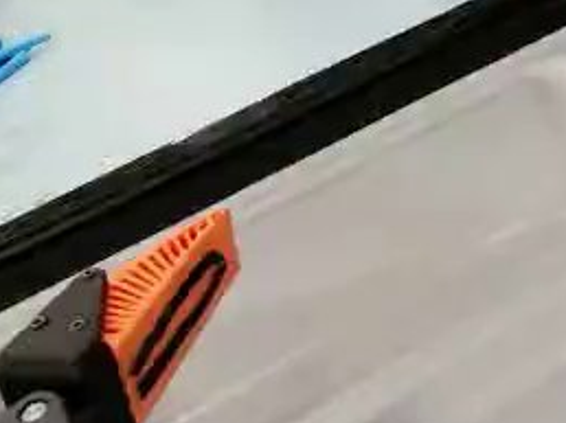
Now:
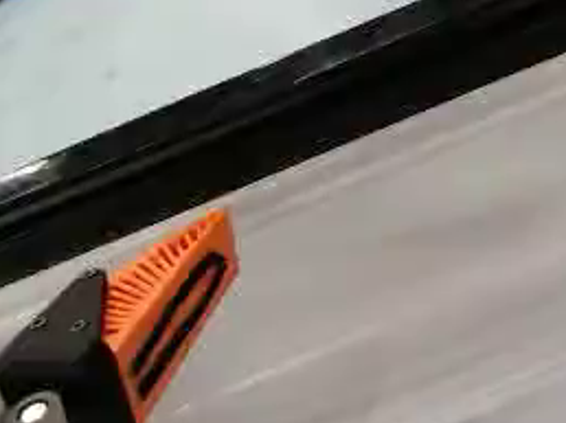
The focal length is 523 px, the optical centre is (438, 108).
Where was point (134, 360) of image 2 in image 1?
on the gripper
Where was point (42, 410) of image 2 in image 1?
on the gripper
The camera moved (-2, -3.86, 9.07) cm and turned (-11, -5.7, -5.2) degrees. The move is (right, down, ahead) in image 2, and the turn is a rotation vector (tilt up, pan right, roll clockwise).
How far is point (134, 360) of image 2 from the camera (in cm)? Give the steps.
In image 1: it moves with the camera, so can't triangulate
Depth ≈ 12.4 cm
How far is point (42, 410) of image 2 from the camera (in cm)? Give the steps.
In image 1: it moves with the camera, so can't triangulate
Depth ≈ 10.1 cm
